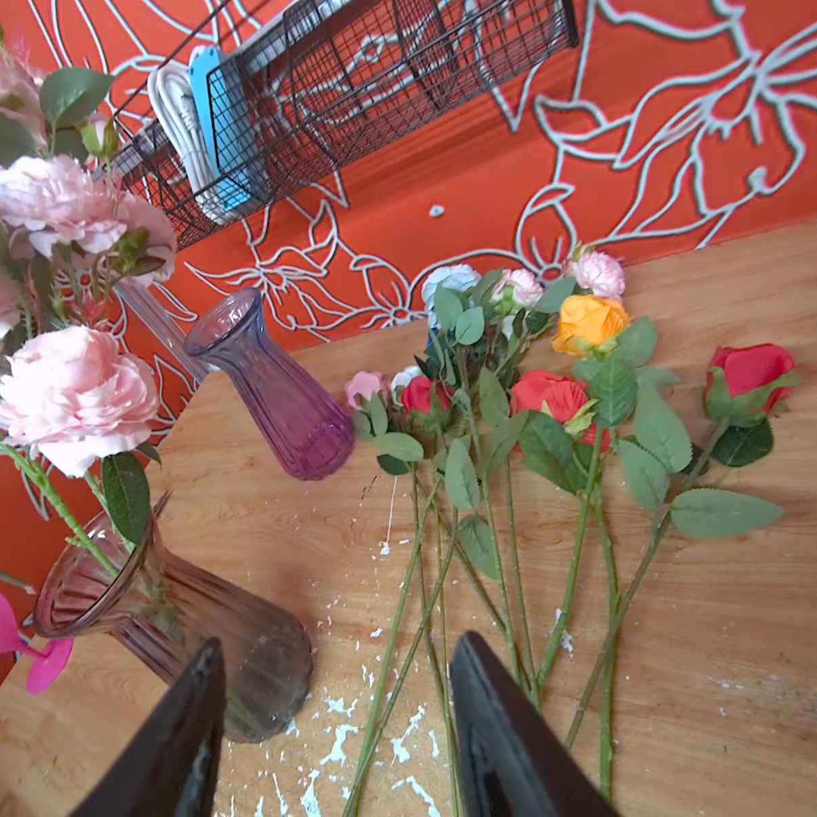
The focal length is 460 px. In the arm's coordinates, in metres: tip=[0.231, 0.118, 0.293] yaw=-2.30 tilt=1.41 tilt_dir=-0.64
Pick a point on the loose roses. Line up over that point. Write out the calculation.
Loose roses: at (553, 395)
Spot straight below the gripper: below the picture
Offset right in the picture ≈ 0.090 m
Offset up in the picture ≈ 0.285 m
Picture right, in the arm's axes = (cos(yaw), sin(yaw)) = (cos(-2.30), sin(-2.30)) = (-0.666, -0.746)
Picture up, in the arm's axes = (-sin(yaw), cos(yaw)) = (0.746, -0.666)
Move = offset right × picture right + offset up × picture up = 0.090 × (-0.666, -0.746) + 0.285 × (0.746, -0.666) = (0.153, -0.257) m
Target = tip + move = (0.231, 0.118) + (0.153, -0.257) = (0.384, -0.139) m
Length of the move = √(0.153² + (-0.257)²) = 0.299 m
Lined up before moving (within 0.02 m)? 0.299 ≥ 0.02, so no
